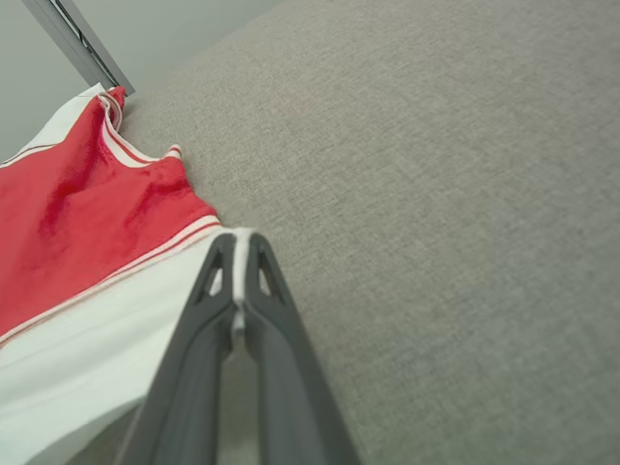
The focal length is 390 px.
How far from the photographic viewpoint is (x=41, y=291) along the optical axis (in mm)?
191

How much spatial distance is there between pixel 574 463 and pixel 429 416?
0.04 m

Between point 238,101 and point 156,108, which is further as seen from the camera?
point 156,108

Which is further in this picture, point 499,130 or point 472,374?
point 499,130

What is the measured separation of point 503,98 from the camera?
0.19 m

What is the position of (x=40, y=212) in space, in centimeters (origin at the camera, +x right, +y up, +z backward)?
(-17.6, 1.3, -22.6)

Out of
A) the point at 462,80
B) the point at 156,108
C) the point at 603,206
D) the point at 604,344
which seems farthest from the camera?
the point at 156,108

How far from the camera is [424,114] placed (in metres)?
0.20

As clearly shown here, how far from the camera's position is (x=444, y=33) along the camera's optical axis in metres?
0.24

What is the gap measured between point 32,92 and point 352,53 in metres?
0.64

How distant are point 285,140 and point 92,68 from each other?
0.60m

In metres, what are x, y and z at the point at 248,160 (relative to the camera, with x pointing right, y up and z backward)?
(-0.035, 0.041, -0.216)

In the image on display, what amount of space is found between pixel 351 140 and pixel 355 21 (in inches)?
5.58

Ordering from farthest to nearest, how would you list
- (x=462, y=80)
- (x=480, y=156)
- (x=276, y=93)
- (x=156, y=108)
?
(x=156, y=108)
(x=276, y=93)
(x=462, y=80)
(x=480, y=156)

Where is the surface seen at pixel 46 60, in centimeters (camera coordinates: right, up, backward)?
(-45.0, 29.8, -58.5)

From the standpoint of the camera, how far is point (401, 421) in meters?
0.12

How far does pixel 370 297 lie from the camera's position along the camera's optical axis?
148 mm

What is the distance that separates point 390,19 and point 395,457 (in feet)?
0.87

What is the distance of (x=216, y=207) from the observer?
19.8 centimetres

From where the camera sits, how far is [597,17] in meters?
0.21

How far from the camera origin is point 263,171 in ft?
0.67

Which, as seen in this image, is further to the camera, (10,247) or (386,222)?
(10,247)

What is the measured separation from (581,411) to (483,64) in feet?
0.54
